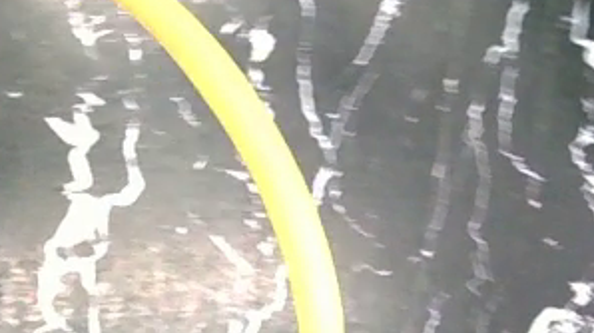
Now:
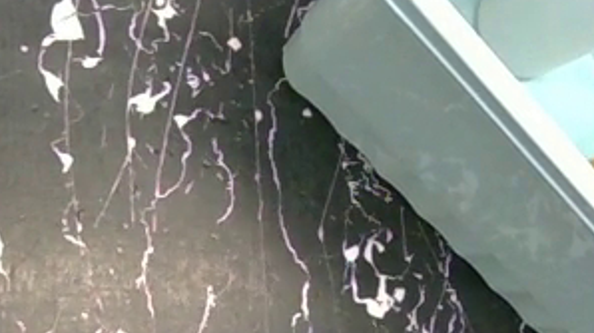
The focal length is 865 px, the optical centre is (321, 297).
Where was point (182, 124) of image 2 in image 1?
out of view
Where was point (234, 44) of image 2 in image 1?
out of view
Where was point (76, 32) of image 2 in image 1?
out of view
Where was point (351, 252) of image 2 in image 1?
out of view
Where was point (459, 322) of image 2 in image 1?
out of view
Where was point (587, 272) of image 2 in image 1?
out of view
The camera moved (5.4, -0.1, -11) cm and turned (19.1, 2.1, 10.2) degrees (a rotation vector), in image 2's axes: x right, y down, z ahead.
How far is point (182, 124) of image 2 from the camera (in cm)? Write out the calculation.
Same point in image 1: out of view, so can't triangulate
Depth ≈ 40.4 cm
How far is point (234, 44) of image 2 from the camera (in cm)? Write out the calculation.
Same point in image 1: out of view, so can't triangulate
Depth ≈ 41.9 cm
